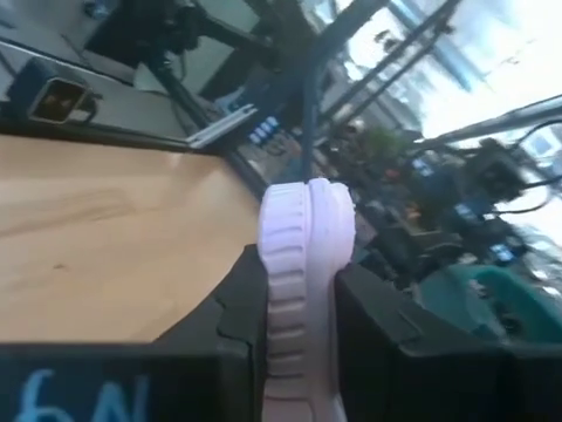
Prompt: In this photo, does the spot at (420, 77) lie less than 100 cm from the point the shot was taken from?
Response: no

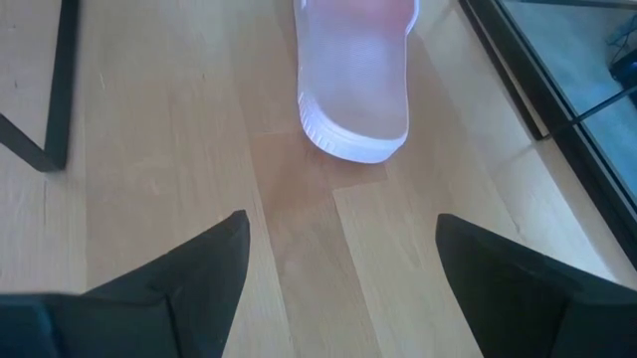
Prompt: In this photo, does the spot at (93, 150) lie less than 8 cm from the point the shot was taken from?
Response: no

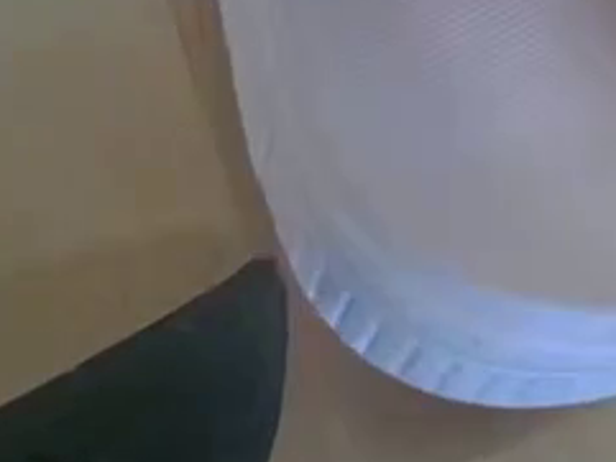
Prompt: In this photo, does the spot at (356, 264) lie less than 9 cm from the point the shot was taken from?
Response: no

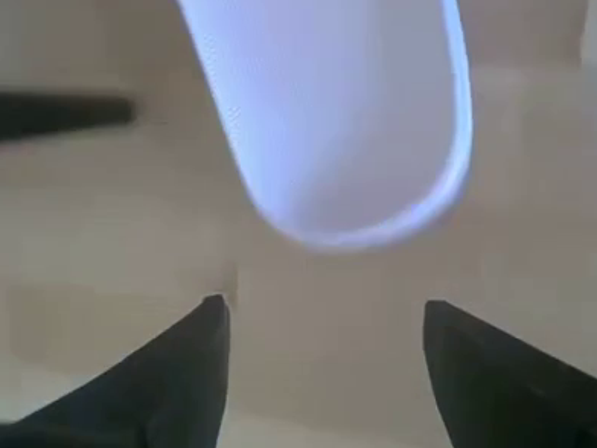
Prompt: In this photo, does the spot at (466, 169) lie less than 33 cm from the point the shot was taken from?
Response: yes

